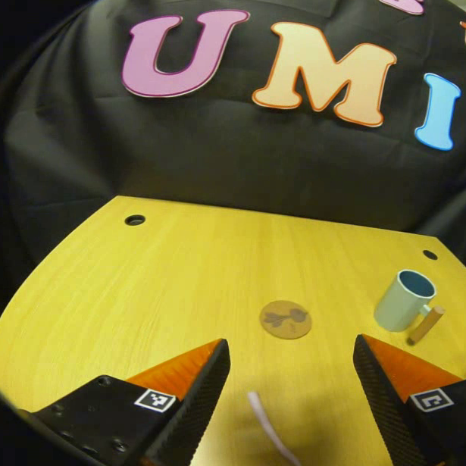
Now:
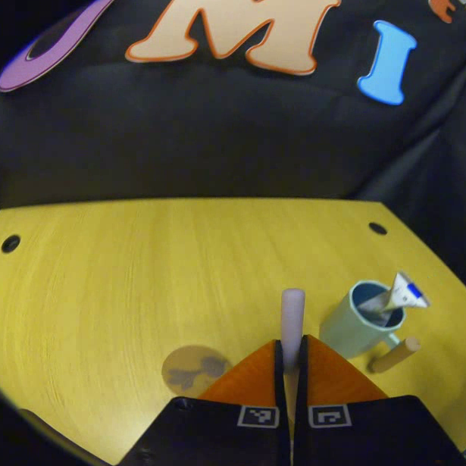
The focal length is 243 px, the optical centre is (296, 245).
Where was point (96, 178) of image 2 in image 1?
[216, 190]
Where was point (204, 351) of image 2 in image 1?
[292, 305]
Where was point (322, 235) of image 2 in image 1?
[384, 252]
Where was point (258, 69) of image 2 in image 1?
[342, 121]
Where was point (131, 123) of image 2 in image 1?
[251, 155]
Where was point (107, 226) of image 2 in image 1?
[224, 224]
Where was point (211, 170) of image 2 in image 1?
[305, 197]
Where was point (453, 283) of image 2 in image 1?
out of view
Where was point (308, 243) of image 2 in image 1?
[373, 256]
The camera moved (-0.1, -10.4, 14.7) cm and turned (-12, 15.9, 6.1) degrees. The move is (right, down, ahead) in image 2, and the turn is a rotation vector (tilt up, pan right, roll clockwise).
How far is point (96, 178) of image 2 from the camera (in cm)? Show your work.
Same point in image 1: (216, 190)
Lens distortion: too large to triangulate
Estimated depth ≈ 33.8 cm
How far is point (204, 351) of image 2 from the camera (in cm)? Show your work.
Same point in image 1: (292, 305)
Lens distortion: too large to triangulate
Estimated depth ≈ 24.4 cm
